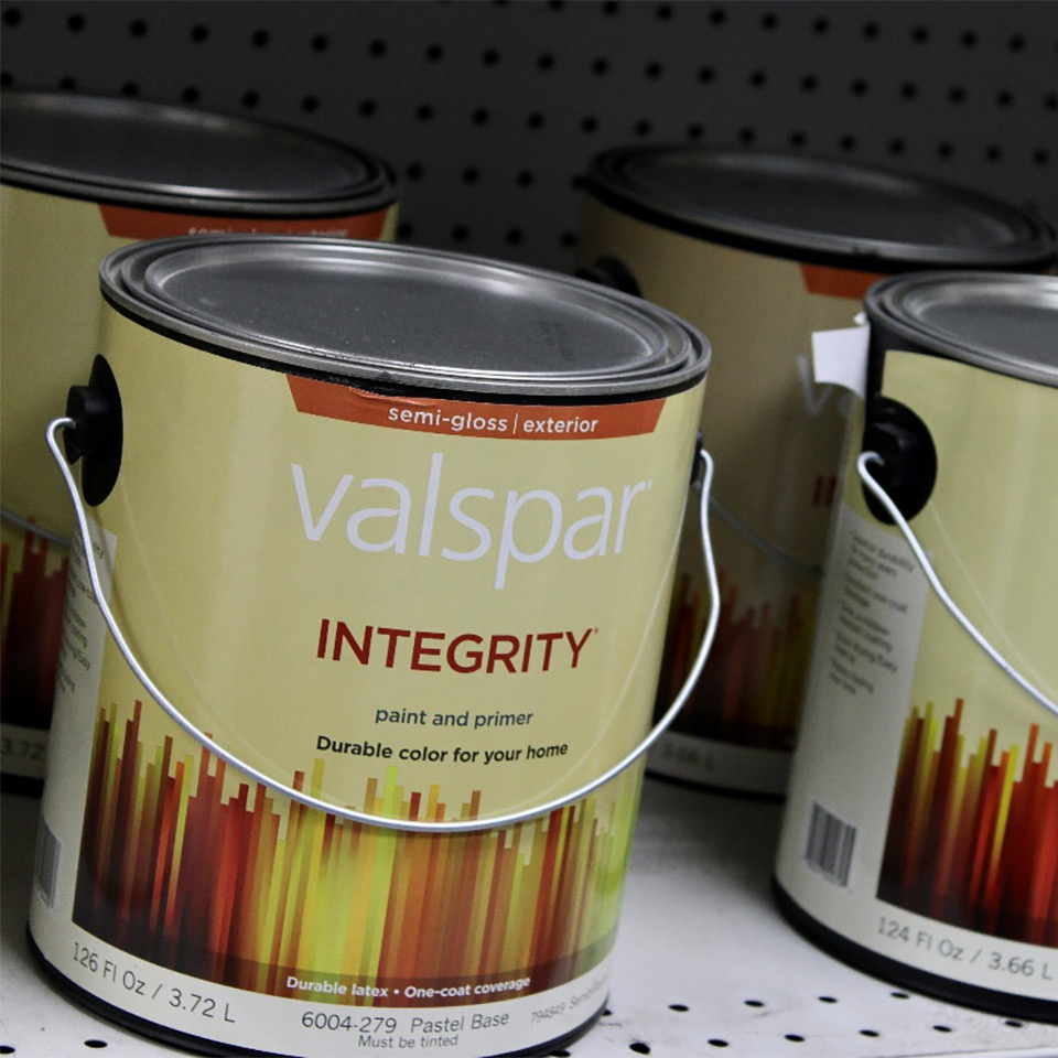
1. Tell me the distance between the camera and the can body near (746, 492).
It's roughly 937 millimeters from the lens.
2. Estimate the real-world distance between the can body near (746, 492) and the can rim near (285, 354).
My estimate is 271 millimeters.
3. Checking: how far is the spot at (454, 665) from my camera right now?
Its depth is about 725 millimeters.
4. How far into the scene is the wire handle near (356, 814), counting from the camera?
Estimated at 730 millimeters.
